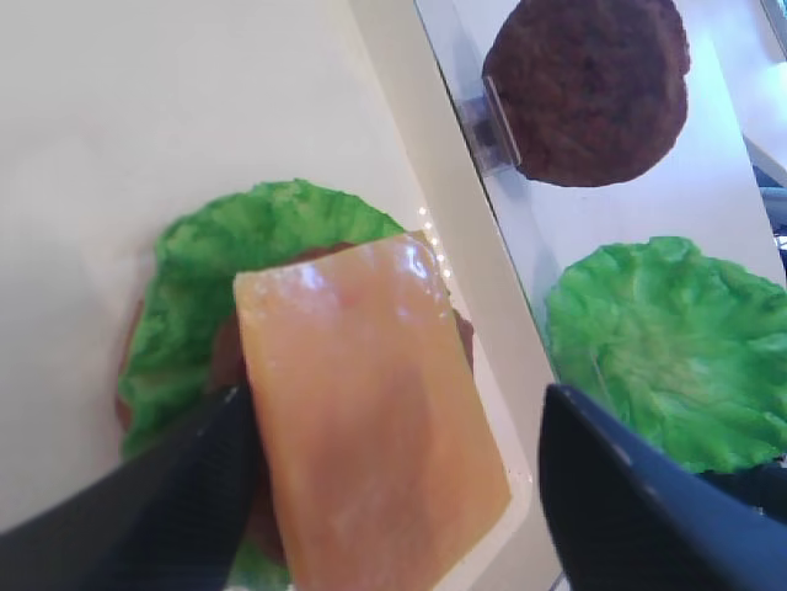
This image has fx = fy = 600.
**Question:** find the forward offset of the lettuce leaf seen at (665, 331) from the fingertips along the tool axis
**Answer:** About 14.2 centimeters

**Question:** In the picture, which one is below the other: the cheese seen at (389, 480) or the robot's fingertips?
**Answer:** The cheese seen at (389, 480)

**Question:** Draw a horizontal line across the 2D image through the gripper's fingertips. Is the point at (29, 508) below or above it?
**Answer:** Below

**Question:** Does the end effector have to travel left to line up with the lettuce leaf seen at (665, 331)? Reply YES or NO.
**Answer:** NO

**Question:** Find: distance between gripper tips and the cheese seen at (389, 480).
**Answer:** About 1.9 centimeters

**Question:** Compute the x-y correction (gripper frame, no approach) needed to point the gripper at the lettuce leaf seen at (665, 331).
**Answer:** 12.3 centimeters right, then 5.7 centimeters down

